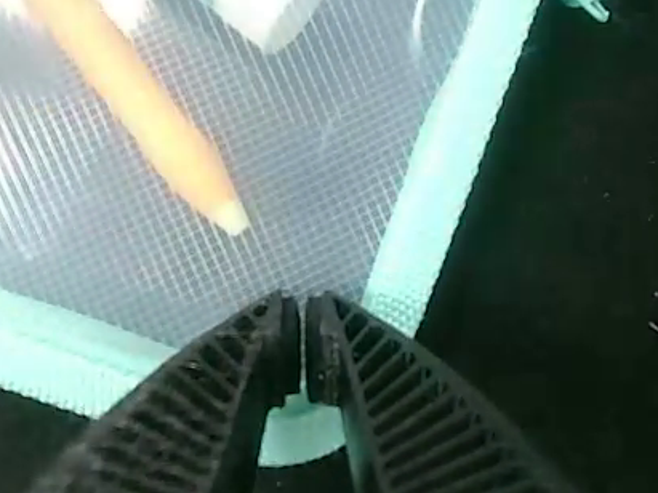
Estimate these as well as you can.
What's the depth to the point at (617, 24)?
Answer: 0.158 metres
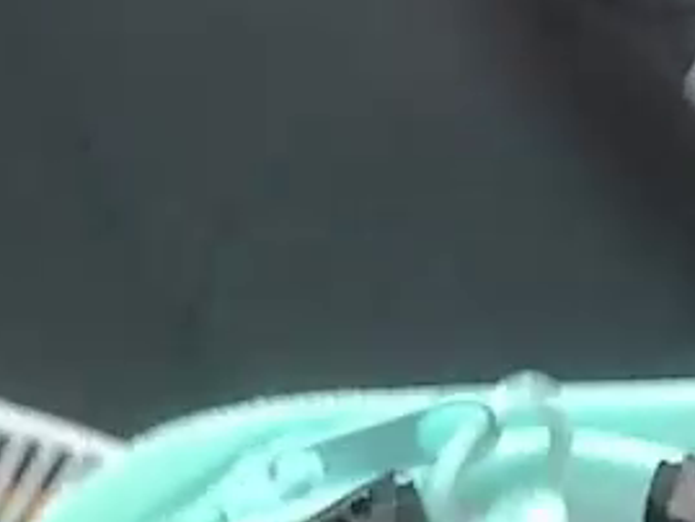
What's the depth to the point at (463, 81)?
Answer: 0.546 metres
